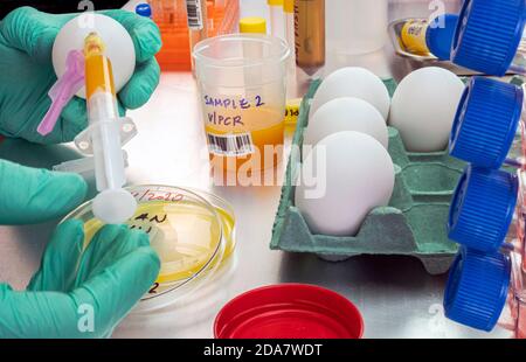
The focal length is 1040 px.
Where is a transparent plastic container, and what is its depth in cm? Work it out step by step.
Position in the image: (175, 237)
Edge pixels: (87, 202), (227, 258)
Span in the image = sqrt((227 - 87)^2 + (258 - 202)^2) = 151 px
Actual span: about 7.8 cm
Distance from the camera = focal length * actual span / span in the image = 1040 * 7.8 / 151 = 53.7 cm
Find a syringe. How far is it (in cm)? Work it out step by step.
Position in the image: (105, 136)
Edge pixels: (94, 33), (115, 222)
Span in the image = sqrt((115 - 94)^2 + (222 - 33)^2) = 190 px
Actual span: about 9.1 cm
Distance from the camera = focal length * actual span / span in the image = 1040 * 9.1 / 190 = 49.8 cm
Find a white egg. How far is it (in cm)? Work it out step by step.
Position in the image: (344, 182)
Edge pixels: (311, 231), (374, 139)
Span in the image = sqrt((374 - 311)^2 + (231 - 139)^2) = 112 px
Actual span: about 5.3 cm
Distance from the camera = focal length * actual span / span in the image = 1040 * 5.3 / 112 = 49.2 cm
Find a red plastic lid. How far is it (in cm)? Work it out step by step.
Position in the image: (289, 314)
Edge pixels: (215, 318), (360, 314)
Span in the image = sqrt((360 - 215)^2 + (318 - 314)^2) = 145 px
Actual span: about 6.6 cm
Distance from the camera = focal length * actual span / span in the image = 1040 * 6.6 / 145 = 47.3 cm
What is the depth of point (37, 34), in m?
0.624
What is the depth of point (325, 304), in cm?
48.1
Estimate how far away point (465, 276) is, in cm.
44.8
